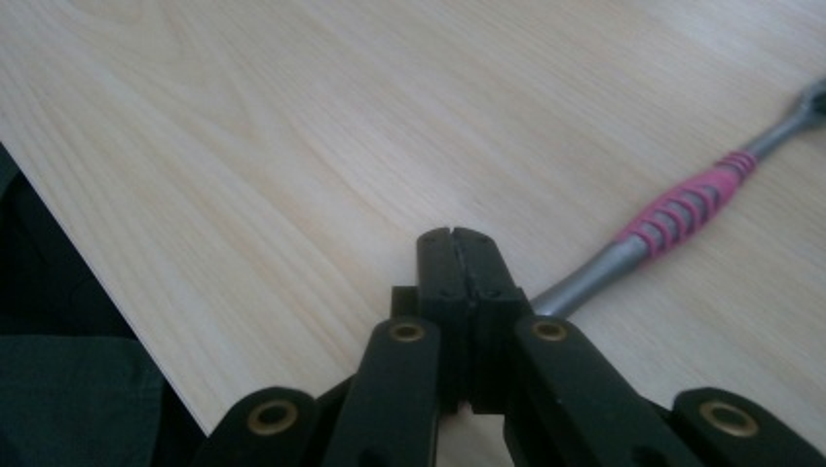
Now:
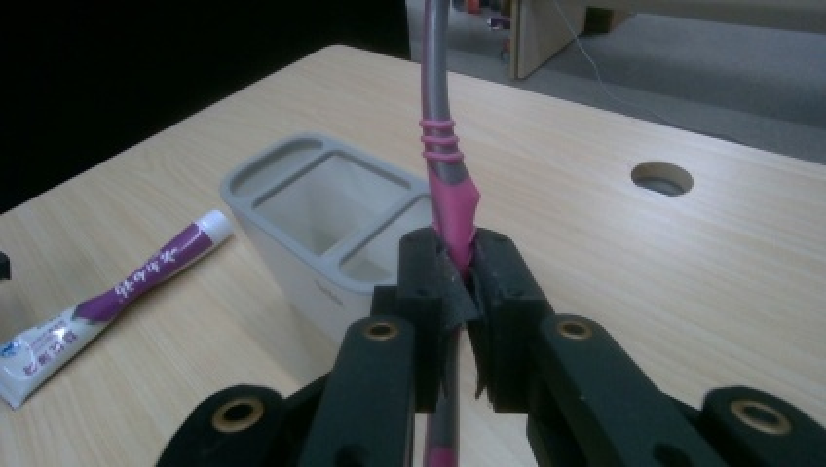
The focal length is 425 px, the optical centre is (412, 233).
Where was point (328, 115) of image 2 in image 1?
out of view
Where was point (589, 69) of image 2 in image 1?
out of view
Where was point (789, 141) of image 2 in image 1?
out of view
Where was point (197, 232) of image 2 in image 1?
out of view
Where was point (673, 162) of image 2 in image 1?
out of view
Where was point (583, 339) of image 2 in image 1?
on the gripper
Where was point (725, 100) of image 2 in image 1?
out of view
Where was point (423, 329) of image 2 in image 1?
on the gripper
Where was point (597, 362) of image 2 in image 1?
on the gripper
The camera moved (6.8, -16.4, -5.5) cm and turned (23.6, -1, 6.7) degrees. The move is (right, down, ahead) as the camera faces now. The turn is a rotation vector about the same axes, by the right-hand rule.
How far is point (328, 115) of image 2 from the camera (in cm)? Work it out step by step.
Same point in image 1: out of view, so can't triangulate
Estimated depth ≈ 53.4 cm
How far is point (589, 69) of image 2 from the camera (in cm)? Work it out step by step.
Same point in image 1: out of view, so can't triangulate
Estimated depth ≈ 191.2 cm
